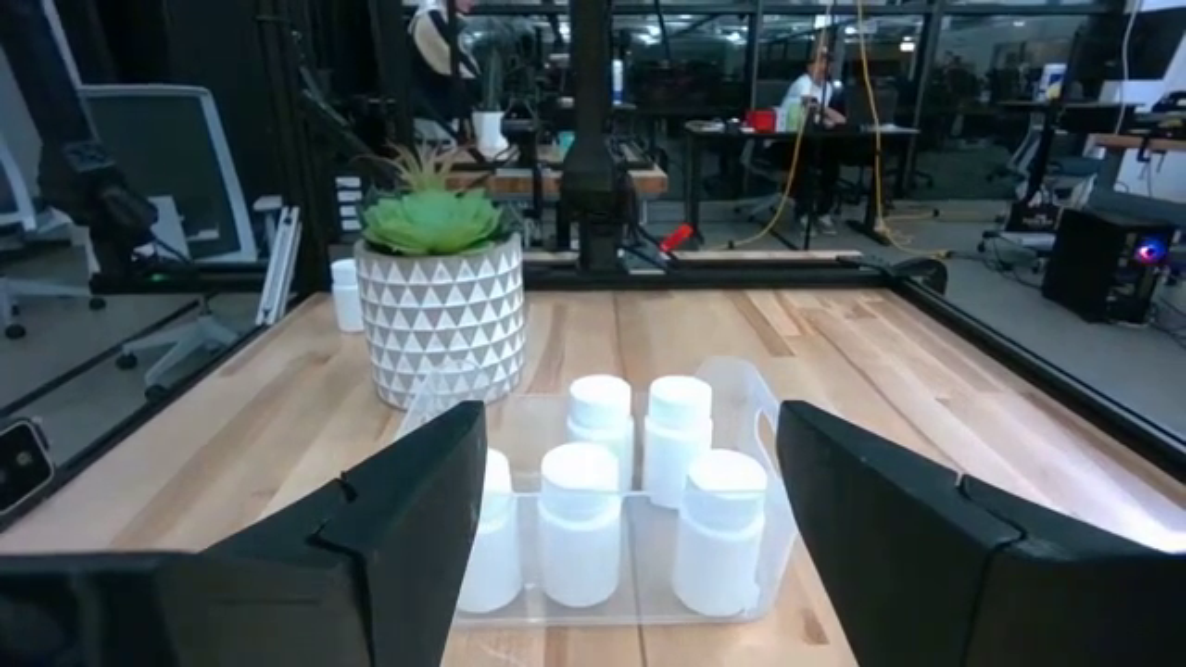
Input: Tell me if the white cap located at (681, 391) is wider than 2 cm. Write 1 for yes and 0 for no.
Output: 1
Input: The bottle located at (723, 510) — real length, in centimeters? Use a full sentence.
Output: The actual length of the bottle located at (723, 510) is close to 7.6 cm.
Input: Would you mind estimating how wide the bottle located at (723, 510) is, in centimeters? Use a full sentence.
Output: Side to side, the width of the bottle located at (723, 510) is about 3.5 cm.
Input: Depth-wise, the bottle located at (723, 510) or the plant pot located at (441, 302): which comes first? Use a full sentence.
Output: Between the plant pot located at (441, 302) and the bottle located at (723, 510), the nearer to the camera turns out to be the bottle.
